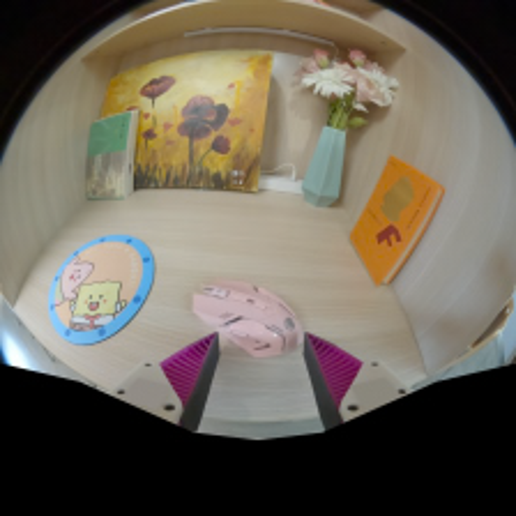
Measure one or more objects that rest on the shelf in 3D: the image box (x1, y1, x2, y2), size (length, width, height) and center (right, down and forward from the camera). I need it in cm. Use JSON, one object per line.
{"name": "pink computer mouse", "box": [193, 281, 304, 357], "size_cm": [11.5, 5.8, 4.0], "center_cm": [-1.0, 6.2, 20.0]}

